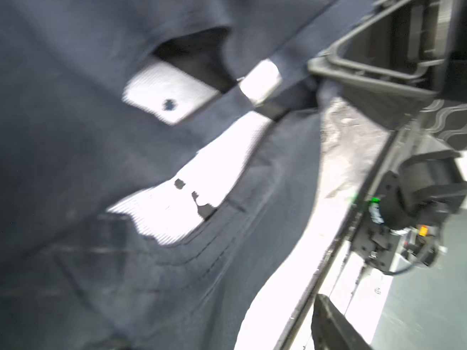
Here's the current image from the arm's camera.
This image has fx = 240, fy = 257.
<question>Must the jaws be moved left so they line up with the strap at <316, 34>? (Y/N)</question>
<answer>N.</answer>
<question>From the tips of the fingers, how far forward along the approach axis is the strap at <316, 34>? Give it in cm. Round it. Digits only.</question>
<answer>9</answer>
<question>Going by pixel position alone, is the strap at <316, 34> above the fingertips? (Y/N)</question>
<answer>Y.</answer>
